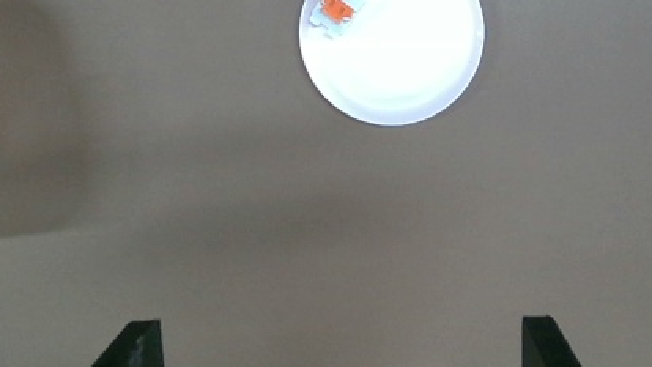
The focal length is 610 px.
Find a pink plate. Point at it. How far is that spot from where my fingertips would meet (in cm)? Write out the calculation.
Where the fingertips would meet: at (343, 330), depth ≈ 16.4 cm
Pink plate: at (421, 66), depth ≈ 62.6 cm
Forward = object depth − fingertip depth = 62.6 − 16.4 = 46.2 cm
Right of the fingertips ≈ 5.0 cm
Down from the fingertips ≈ -10.2 cm
Distance = √(forward² + right² + down²) = √(46.2² + 5.0² + (-10.2)²) = 47.6 cm
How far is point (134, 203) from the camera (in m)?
0.653
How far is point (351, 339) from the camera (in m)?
0.667
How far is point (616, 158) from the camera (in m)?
0.638
